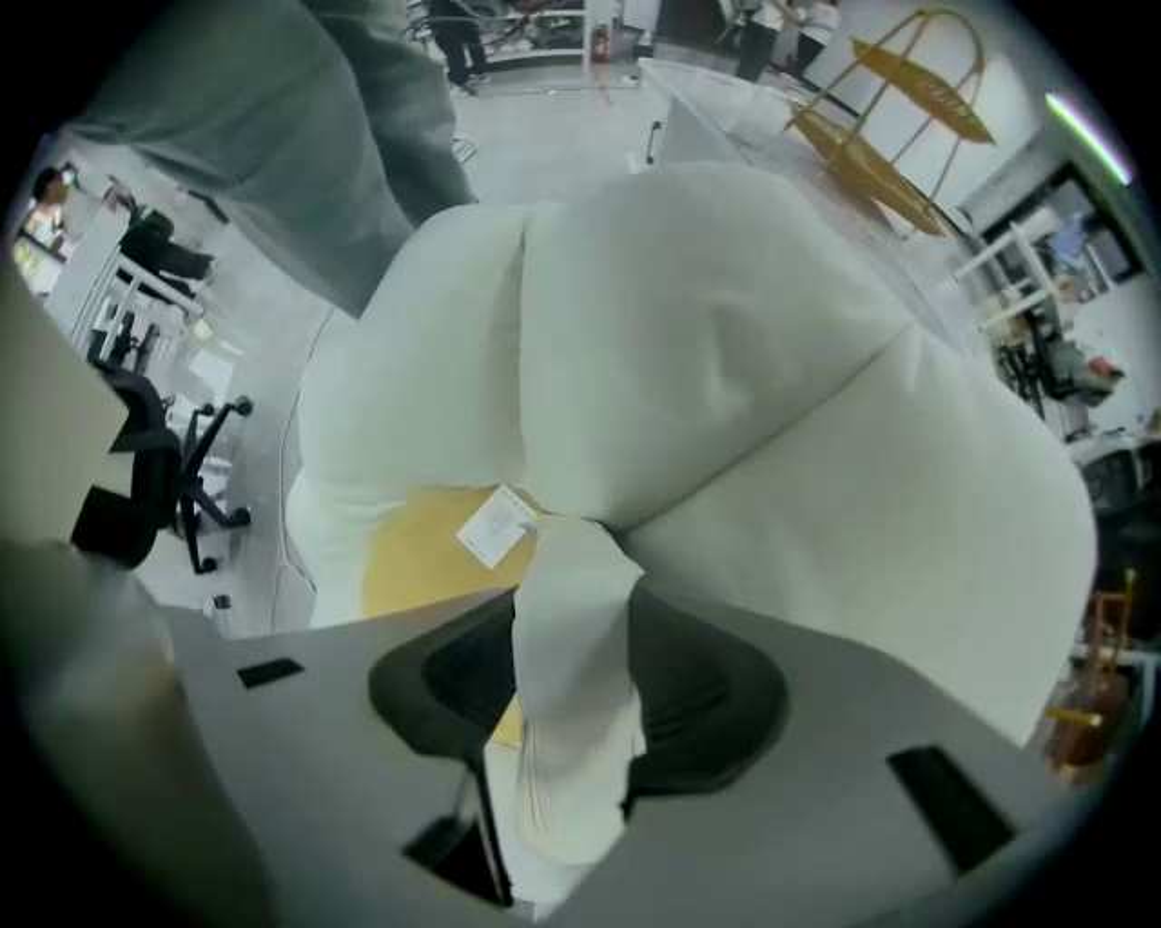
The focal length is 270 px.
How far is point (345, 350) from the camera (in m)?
0.216
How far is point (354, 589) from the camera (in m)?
0.321
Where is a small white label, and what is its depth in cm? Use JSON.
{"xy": [490, 530], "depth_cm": 33.4}
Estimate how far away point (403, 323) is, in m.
0.201
